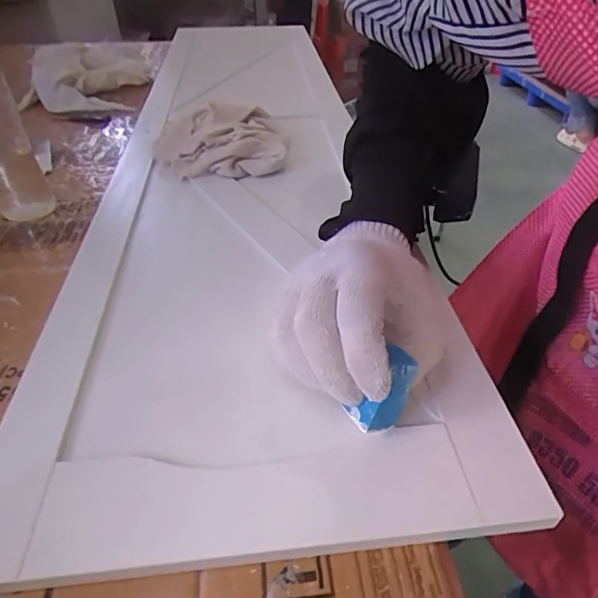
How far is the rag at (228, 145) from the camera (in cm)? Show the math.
Opposite edges: (155, 142), (288, 140)
Real size ≈ 16.0 cm
Size in the image = √((288 - 155)² + (142 - 140)²) = 133 px
Focal length ≈ 460 px
Distance from the camera = focal length · real size / size in the image = 460 · 16.0 / 133 = 55.3 cm
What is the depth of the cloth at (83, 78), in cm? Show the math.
Opposite edges: (30, 79), (151, 79)
Real size ≈ 20.3 cm
Size in the image = 151 - 30 = 121 px
Distance from the camera = focal length · real size / size in the image = 460 · 20.3 / 121 = 77.2 cm
